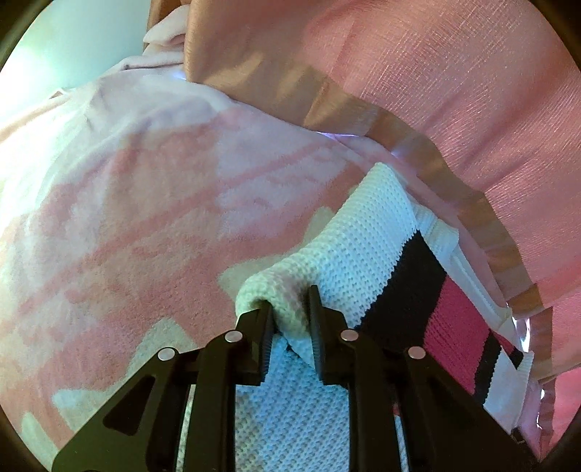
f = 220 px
Query: Please compute the straight-line distance between the pink curtain at x=436, y=91 and the pink patterned blanket at x=145, y=218. I need it in cm.
Result: approx. 24.8 centimetres
Query: Depth of the spot at pixel x=185, y=240 from the viewer? I need it in cm.
Result: approx. 11.0 centimetres
Query: Could you work out the distance between the knitted sweater at x=385, y=254 and the spot at pixel x=380, y=363? I need it in cm.
Result: approx. 9.7 centimetres
Query: Please determine whether the spot at pixel x=401, y=121 is closer to the camera than the spot at pixel x=422, y=320.
Result: no
Query: For this image, determine the depth of the pink curtain at x=436, y=91. I need it in cm.
Result: approx. 13.3 centimetres
Query: Looking at this photo, what's the depth of the pink patterned blanket at x=145, y=218? I need it in cm.
Result: approx. 10.7 centimetres
Query: What's the difference between how far the spot at pixel x=384, y=228 is and how far the spot at pixel x=380, y=363 is from the camera? I need it in cm.
Result: approx. 9.1 centimetres
Query: Hey, which is nearer the camera, the spot at pixel x=195, y=252 or the knitted sweater at x=385, y=254?
Result: the spot at pixel x=195, y=252
